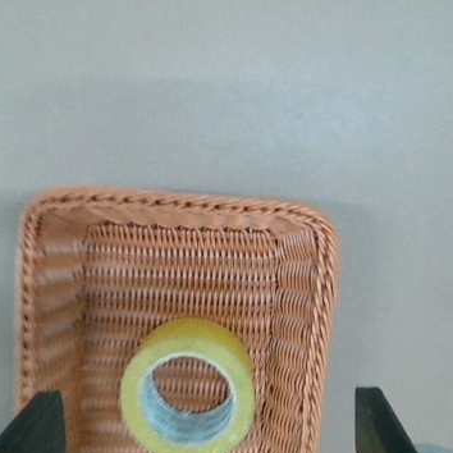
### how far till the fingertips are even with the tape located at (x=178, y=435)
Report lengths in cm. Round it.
24 cm

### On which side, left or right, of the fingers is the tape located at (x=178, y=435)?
left

